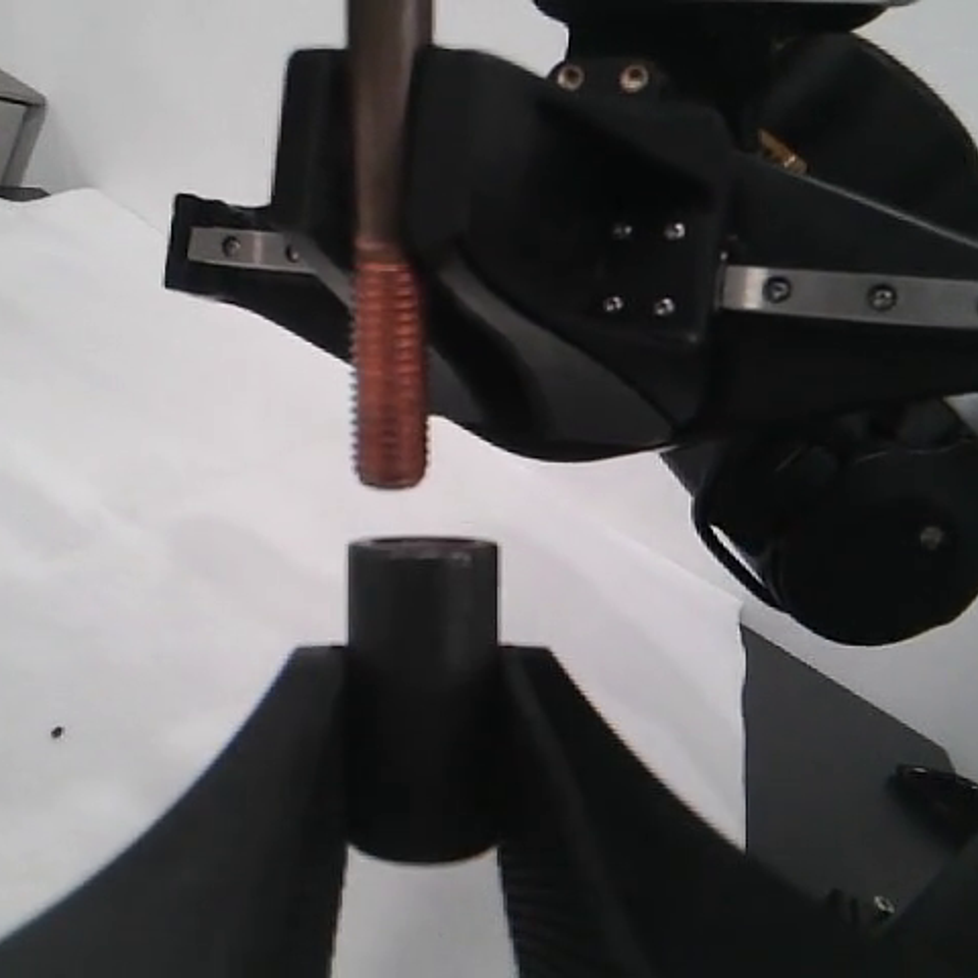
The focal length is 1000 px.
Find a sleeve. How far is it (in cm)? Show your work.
Position in the image: (420, 653)
Edge pixels: (422, 538), (422, 862)
Apparent span = 862 - 538 = 324 px
Physical span ≈ 3.4 cm
Distance = focal length × physical span / apparent span = 1000 × 3.4 / 324 = 10.5 cm
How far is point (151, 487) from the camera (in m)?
0.459
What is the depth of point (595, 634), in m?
0.553
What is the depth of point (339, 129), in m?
0.127
